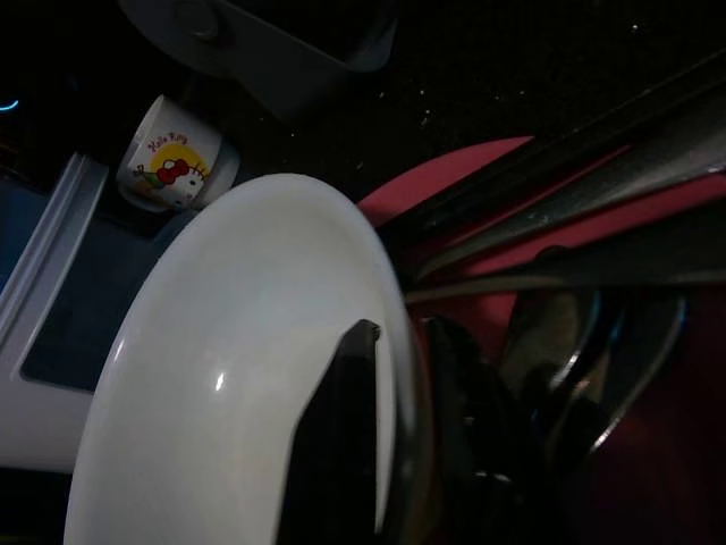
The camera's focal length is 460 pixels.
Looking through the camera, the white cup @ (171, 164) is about 369 mm away.
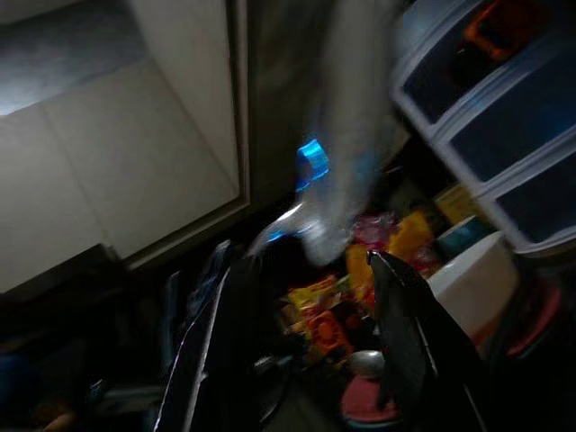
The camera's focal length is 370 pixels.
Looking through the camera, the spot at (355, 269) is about 640 mm away.
